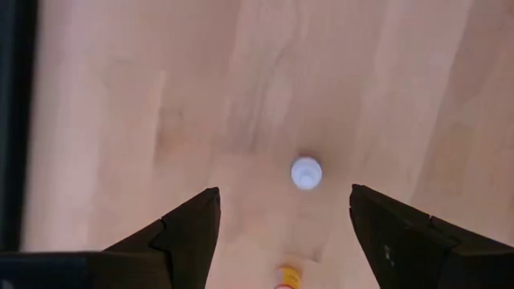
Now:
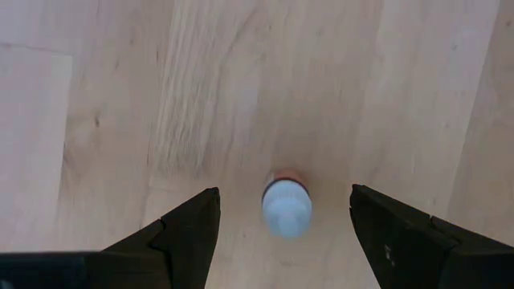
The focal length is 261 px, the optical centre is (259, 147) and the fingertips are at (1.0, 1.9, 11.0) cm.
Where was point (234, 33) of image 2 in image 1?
[275, 59]
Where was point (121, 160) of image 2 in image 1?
[196, 142]
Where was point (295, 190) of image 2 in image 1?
[312, 162]
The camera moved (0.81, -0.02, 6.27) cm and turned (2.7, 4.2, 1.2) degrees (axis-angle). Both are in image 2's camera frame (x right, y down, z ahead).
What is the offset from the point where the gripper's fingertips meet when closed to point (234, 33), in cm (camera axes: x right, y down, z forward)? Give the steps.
Same point in image 1: (275, 59)
Lens distortion: small
Without the rotation = (275, 59) rotated by (-2.7, -4.2, -1.2) degrees = (254, 73)
Disparity in y = 73 - 33 = 40 px
Pixels from centre = 73 - 147 = -74 px
Depth = (focal length × move down - pixels from centre × move ahead) / disparity = (261 × (-0.02) - (-74) × 6.27) / 40 = (-5.22 - (-463.98)) / 40 = 458.76 / 40 = 11.5 cm
Right of the camera = (x - centre x) × depth / focal length = (234 - 259) × 11.5 / 261 = -1.1 cm
Down from the camera = (y - centre y) × depth / focal length = (33 - 147) × 11.5 / 261 = -5.0 cm
Offset = (right, down, depth) - fingertips = (-1.1, -5.0, 11.5) - (1.0, 1.9, 11.0) = (-2.1, -6.9, 0.5) cm
Between the fingers? no
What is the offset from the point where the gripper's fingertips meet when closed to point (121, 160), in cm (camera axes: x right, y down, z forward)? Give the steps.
Same point in image 1: (196, 142)
Lens distortion: small
Without the rotation = (196, 142) rotated by (-2.7, -4.2, -1.2) degrees = (175, 156)
Disparity in x = 175 - 121 = 54 px
Pixels from centre = 175 - 259 = -84 px
Depth = (focal length × move right - pixels from centre × move ahead) / disparity = (261 × 0.81 - (-84) × 6.27) / 54 = (211.41 - (-526.68)) / 54 = 738.09 / 54 = 13.7 cm
Right of the camera = (x - centre x) × depth / focal length = (121 - 259) × 13.7 / 261 = -7.2 cm
Down from the camera = (y - centre y) × depth / focal length = (160 - 147) × 13.7 / 261 = 0.7 cm
Offset = (right, down, depth) - fingertips = (-7.2, 0.7, 13.7) - (1.0, 1.9, 11.0) = (-8.2, -1.2, 2.7) cm
Between the fingers? no
